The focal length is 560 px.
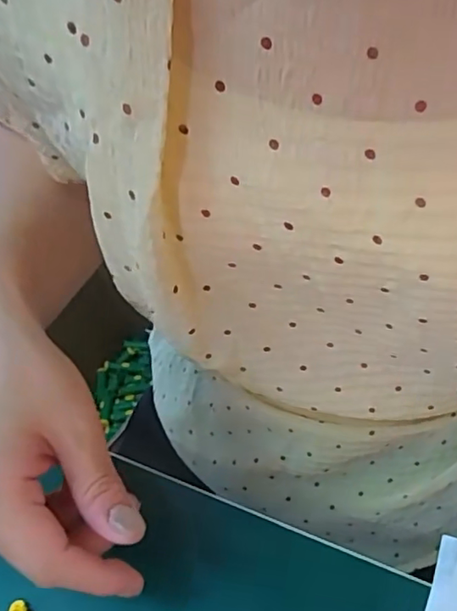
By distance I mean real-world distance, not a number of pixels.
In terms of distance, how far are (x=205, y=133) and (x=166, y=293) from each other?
66mm

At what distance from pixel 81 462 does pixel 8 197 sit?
164 mm

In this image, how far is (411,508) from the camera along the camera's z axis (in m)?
0.35

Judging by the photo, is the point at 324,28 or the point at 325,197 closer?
the point at 324,28

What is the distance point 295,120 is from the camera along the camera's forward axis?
0.18m

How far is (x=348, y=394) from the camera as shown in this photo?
0.29 meters

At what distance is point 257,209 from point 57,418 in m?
0.12

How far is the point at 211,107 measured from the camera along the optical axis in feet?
0.62

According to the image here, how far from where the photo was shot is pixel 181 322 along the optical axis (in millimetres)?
251

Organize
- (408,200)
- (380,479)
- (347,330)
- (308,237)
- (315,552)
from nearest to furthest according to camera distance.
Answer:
(408,200)
(308,237)
(347,330)
(315,552)
(380,479)

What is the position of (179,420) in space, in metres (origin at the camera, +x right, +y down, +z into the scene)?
(-0.035, 0.087, 0.414)

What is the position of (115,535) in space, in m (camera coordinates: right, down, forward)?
(-0.046, 0.096, 0.228)

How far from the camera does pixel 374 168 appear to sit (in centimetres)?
18.2

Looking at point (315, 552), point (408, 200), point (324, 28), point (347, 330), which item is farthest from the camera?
point (315, 552)

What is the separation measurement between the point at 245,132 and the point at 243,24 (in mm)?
30

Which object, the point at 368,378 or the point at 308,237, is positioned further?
the point at 368,378

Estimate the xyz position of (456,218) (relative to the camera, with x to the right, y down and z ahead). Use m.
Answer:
(0.075, -0.028, 0.179)

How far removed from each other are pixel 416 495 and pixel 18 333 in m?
0.25

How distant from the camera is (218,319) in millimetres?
261

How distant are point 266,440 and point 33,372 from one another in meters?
0.16

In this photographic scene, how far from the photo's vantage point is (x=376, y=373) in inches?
10.89

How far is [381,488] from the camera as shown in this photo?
34.9 cm

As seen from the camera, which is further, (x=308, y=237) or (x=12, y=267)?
(x=12, y=267)
